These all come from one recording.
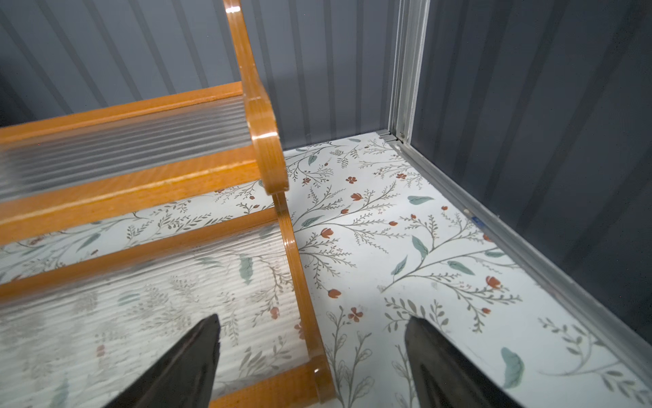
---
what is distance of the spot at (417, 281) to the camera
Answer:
22 cm
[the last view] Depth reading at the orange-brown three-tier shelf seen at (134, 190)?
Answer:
12 cm
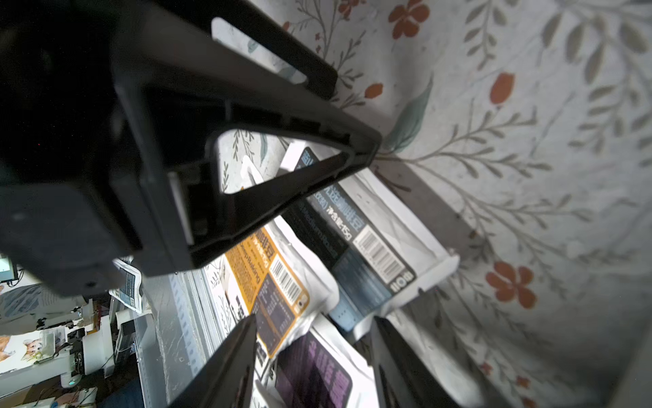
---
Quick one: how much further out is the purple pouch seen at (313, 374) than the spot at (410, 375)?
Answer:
6 cm
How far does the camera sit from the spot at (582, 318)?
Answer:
7 cm
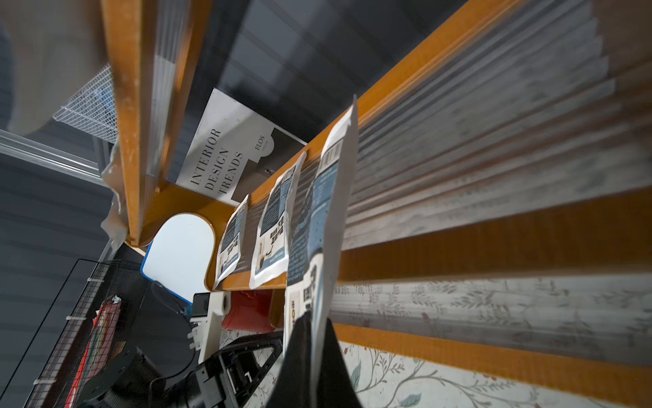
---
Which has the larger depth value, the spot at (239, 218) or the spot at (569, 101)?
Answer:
the spot at (239, 218)
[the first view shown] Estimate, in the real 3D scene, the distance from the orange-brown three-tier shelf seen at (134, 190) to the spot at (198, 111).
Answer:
12 cm
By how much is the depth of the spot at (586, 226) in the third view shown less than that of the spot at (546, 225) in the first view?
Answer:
19 cm
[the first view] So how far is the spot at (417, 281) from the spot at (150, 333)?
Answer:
25 cm
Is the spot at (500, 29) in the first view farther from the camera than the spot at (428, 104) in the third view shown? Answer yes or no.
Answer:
yes
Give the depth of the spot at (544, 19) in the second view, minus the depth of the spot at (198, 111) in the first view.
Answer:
-15 cm
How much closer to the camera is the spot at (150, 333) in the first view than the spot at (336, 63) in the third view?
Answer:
18 cm
